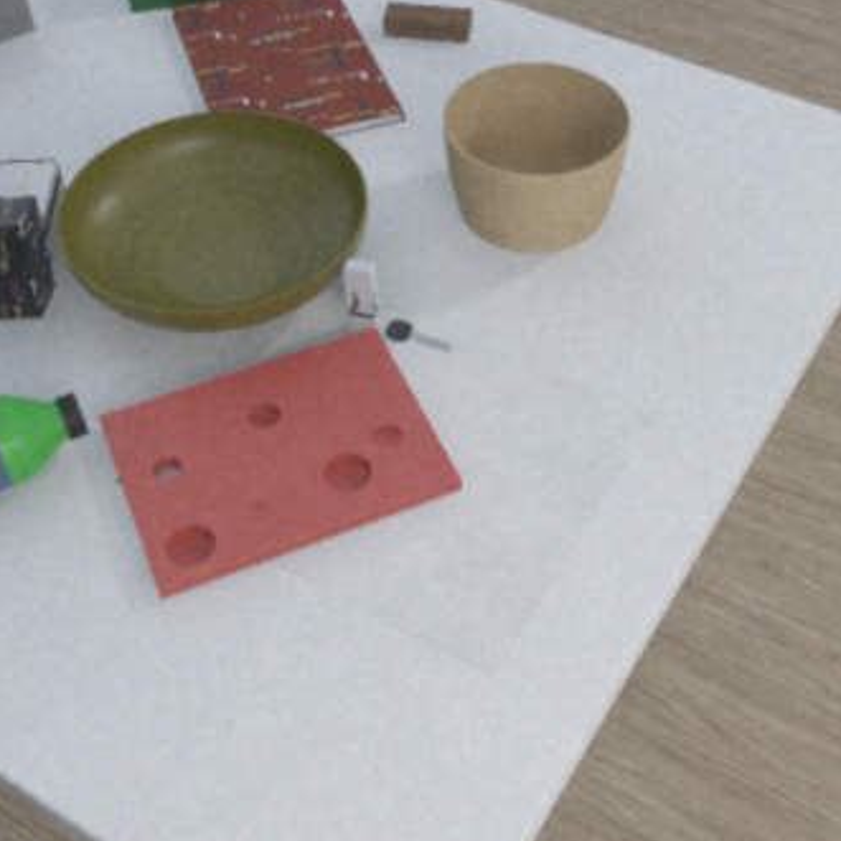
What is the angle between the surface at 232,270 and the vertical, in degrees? 90°
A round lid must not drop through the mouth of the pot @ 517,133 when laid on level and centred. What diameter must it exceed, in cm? 14 cm
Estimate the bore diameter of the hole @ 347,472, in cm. 3 cm
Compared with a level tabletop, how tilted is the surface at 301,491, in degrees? 0°
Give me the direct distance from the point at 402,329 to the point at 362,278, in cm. 6 cm
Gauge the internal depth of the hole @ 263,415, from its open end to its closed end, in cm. 1 cm
